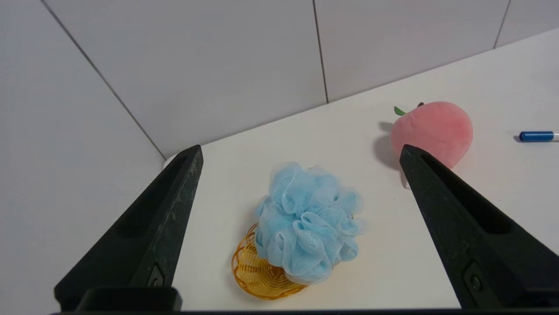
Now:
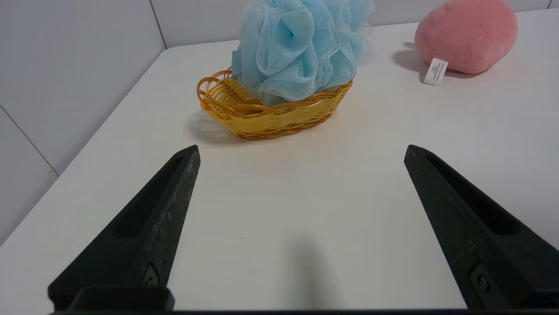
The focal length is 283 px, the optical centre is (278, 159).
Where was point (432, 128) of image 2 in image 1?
[420, 250]
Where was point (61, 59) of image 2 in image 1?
hidden
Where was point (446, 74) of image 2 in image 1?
hidden
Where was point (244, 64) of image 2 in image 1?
[270, 258]
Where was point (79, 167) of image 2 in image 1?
out of view
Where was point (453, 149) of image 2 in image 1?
[440, 276]
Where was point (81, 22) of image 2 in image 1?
[111, 215]
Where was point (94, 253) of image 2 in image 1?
on the gripper
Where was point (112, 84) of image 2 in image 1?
hidden
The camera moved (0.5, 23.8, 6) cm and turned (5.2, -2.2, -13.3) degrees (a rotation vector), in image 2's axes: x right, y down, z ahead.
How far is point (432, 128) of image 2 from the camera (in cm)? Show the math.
Same point in image 1: (420, 250)
Lens distortion: small
With the camera's turn undone = (420, 250) rotated by (-5.2, 2.2, 13.3) degrees = (410, 315)
Shift in y = 315 - 128 = 187 px
Pixels from centre = 315 - 159 = 156 px
Depth = (focal length * move down - pixels from centre * move ahead) / shift = (283 * 23.8 - 156 * 6) / 187 = (6735.4 - 936) / 187 = 5799.4 / 187 = 31.0 cm
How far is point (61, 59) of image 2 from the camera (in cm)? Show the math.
Same point in image 1: hidden, so can't triangulate
Depth by eye ≈ 32.2 cm
